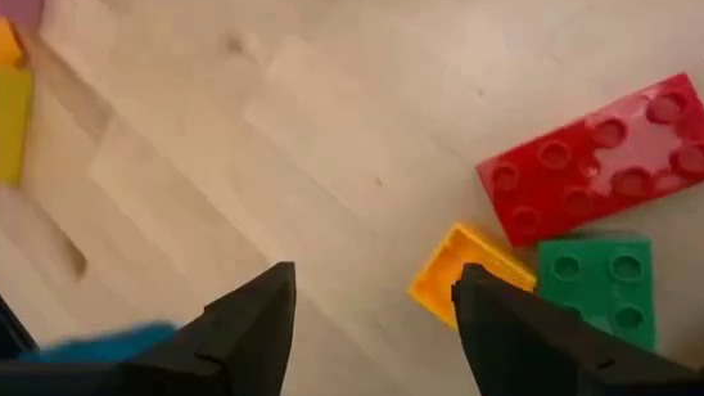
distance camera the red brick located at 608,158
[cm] Its depth is about 13.0 centimetres.
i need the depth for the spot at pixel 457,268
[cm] Estimated at 15.1 centimetres.
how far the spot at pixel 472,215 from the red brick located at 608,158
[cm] Close to 5.1 centimetres.
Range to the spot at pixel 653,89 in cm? Approximately 12.5 centimetres.
